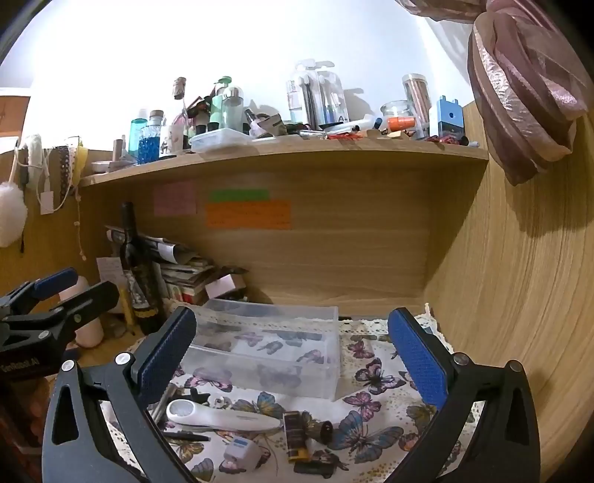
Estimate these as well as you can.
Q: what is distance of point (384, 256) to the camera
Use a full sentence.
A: Point (384, 256) lies at roughly 482 millimeters from the camera.
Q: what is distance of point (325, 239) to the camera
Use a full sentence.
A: Point (325, 239) lies at roughly 499 millimeters from the camera.
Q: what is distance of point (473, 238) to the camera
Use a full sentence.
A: Point (473, 238) lies at roughly 269 millimeters from the camera.
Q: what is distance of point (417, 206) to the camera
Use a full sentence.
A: Point (417, 206) lies at roughly 441 millimeters from the camera.
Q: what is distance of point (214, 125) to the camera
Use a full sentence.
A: Point (214, 125) lies at roughly 361 millimeters from the camera.
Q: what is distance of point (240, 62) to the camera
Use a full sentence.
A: Point (240, 62) lies at roughly 437 millimeters from the camera.
